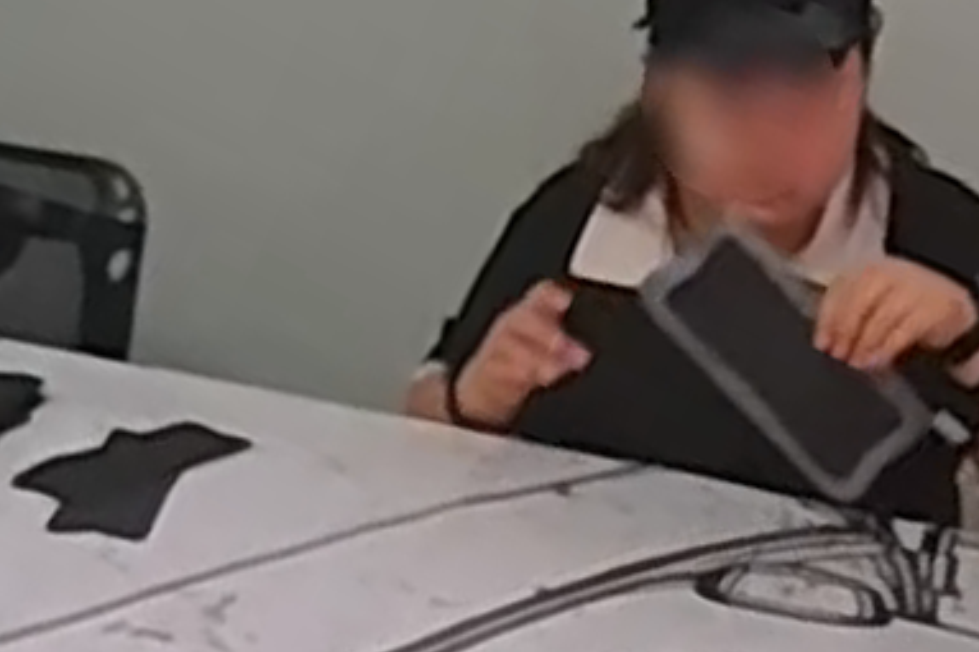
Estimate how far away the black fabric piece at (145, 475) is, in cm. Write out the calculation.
Edges: (46, 525), (248, 443)
Actual span ≈ 16.1 cm
Apparent span = √((248 − 46)² + (525 − 443)²) = 218 px
Focal length ≈ 1910 px
Depth = focal length × actual span / apparent span = 1910 × 16.1 / 218 = 141.1 cm
